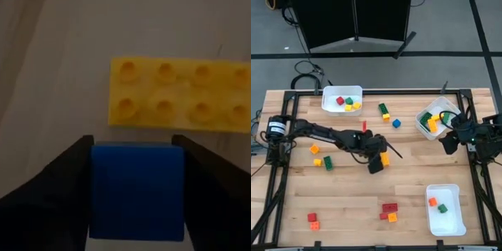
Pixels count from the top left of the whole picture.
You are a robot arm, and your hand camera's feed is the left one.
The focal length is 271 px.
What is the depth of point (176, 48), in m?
0.142
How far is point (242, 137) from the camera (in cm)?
13.6
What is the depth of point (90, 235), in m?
0.085
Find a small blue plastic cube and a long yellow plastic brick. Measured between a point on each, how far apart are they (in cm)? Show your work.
Small blue plastic cube: pixel (136, 192), depth ≈ 8.4 cm
Long yellow plastic brick: pixel (181, 93), depth ≈ 11.9 cm
Difference in the image plane ≈ 4.0 cm
Depth difference = 11.9 - 8.4 = 3.5 cm
Total distance = √(difference in the image plane² + depth difference²) = √(4.0² + 3.5²) = 5.3 cm
